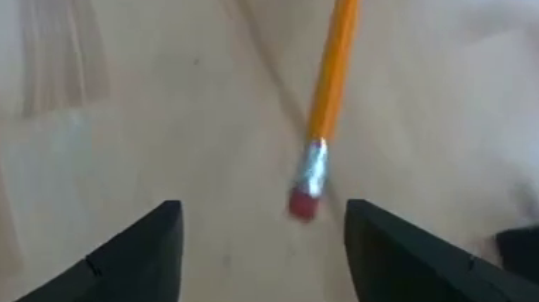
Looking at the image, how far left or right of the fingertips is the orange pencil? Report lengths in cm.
I'd say 1.6 centimeters right.

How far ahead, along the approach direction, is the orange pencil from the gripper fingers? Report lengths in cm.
4.9 centimeters in the pointing direction.

